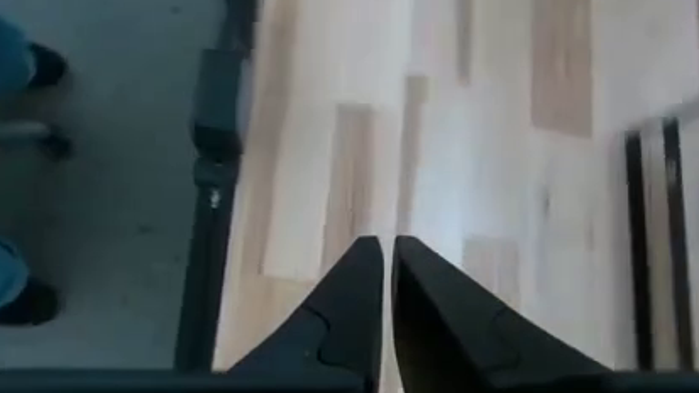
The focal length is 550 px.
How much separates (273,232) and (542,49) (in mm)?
215

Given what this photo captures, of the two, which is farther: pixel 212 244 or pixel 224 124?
pixel 212 244

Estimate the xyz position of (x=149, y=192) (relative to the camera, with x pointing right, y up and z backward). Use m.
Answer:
(-0.378, 0.009, -1.035)

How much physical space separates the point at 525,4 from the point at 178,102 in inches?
33.03

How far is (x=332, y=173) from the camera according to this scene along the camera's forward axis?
328 mm

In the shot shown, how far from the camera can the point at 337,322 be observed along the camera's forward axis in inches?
2.80

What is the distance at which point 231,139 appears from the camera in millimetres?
280

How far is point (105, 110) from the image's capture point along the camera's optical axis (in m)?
1.040

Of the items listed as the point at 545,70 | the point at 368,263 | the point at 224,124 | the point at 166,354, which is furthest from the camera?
the point at 166,354

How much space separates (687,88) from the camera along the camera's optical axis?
381 mm

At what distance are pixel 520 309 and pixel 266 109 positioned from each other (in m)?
0.194

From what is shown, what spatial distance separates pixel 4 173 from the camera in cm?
98.8

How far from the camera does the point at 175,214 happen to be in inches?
40.91

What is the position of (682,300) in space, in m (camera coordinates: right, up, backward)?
(0.203, -0.063, -0.341)

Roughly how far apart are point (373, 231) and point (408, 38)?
0.126m

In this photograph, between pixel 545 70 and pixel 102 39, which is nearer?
pixel 545 70

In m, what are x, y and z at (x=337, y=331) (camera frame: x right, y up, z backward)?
(-0.001, -0.016, -0.069)

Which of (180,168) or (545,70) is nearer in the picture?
(545,70)

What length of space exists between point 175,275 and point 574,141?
2.733ft

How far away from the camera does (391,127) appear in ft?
1.109

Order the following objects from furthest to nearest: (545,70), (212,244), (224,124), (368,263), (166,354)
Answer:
(166,354) → (545,70) → (212,244) → (224,124) → (368,263)

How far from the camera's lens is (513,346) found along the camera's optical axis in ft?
0.214

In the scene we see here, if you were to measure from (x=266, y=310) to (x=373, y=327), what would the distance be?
25.0 centimetres
